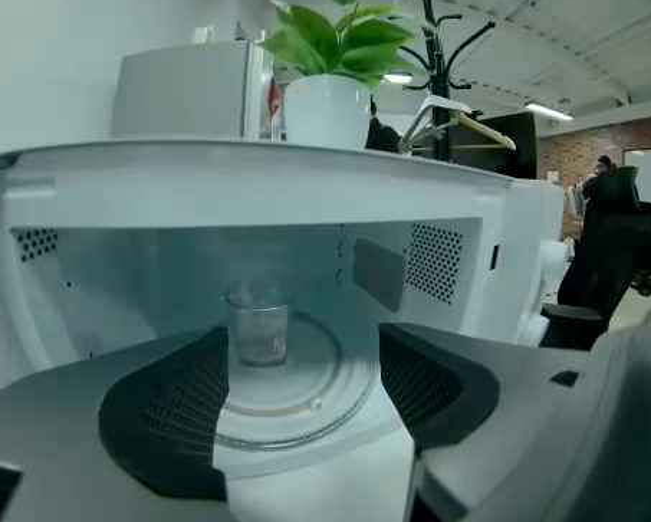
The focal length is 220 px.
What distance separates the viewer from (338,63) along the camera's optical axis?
0.14 metres

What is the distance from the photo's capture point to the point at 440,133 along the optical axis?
1.644 ft

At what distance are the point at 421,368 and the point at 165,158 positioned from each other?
120 millimetres

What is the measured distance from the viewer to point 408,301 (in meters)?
0.23

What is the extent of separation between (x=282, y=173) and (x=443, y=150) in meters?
0.64

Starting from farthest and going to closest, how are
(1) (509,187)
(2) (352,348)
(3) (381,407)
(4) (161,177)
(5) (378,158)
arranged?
(2) (352,348), (3) (381,407), (1) (509,187), (5) (378,158), (4) (161,177)

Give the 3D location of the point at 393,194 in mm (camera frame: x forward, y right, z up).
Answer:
(106, 35, 33)

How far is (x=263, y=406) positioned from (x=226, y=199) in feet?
0.60

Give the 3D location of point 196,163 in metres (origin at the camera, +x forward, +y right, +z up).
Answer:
(0.070, -0.050, 0.037)

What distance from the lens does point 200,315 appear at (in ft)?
0.96

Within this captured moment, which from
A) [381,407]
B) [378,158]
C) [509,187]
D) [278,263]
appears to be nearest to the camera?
[378,158]

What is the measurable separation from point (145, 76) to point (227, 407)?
885 mm

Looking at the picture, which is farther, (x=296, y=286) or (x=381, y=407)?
(x=296, y=286)

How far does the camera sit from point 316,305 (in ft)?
1.16

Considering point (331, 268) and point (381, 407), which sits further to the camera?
point (331, 268)

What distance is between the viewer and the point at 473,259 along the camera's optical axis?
0.16 m

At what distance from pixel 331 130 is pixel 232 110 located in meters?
0.54

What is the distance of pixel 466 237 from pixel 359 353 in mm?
173

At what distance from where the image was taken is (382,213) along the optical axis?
107mm

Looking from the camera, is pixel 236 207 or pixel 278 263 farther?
pixel 278 263

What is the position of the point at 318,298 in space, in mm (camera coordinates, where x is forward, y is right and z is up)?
(367, -12, -63)

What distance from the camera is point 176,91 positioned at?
1.458 feet

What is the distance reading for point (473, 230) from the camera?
0.15m
